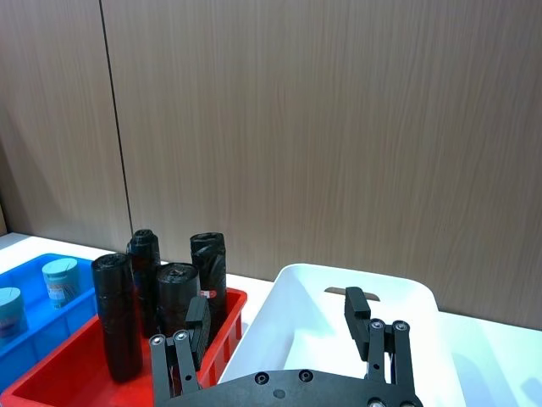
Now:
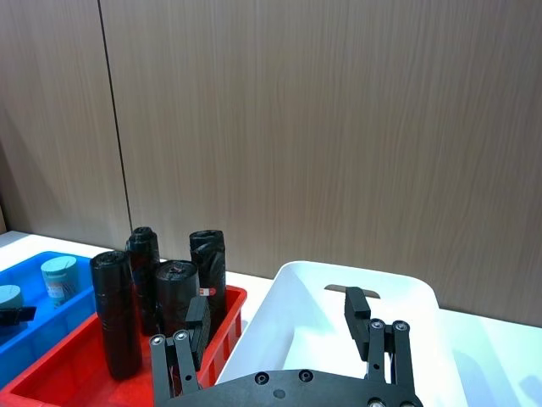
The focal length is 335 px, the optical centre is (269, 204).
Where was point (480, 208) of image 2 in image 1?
[479, 211]
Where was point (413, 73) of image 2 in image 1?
[413, 77]
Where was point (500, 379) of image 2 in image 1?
[500, 382]
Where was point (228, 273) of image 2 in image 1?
[228, 275]
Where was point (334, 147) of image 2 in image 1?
[335, 150]
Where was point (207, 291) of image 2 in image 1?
[207, 293]
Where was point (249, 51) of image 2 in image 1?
[250, 54]
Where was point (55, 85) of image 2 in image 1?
[56, 87]
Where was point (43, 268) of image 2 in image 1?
[44, 270]
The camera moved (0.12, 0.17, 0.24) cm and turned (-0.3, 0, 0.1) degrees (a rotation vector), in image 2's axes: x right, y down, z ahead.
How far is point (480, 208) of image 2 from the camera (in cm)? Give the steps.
Same point in image 1: (479, 211)
Lens distortion: small
Corrected for the turn = (479, 211) rotated by (0.3, 0, -0.1) degrees = (479, 209)
Parallax in x = 479 − 480 = -1 px, too small to triangulate
Depth ≈ 49.4 cm
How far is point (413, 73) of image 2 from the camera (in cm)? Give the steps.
Same point in image 1: (413, 77)
Lens distortion: small
Corrected for the turn = (413, 77) rotated by (0.3, 0, -0.1) degrees = (413, 75)
Parallax in y = 75 − 73 = 2 px, too small to triangulate
Depth ≈ 47.0 cm
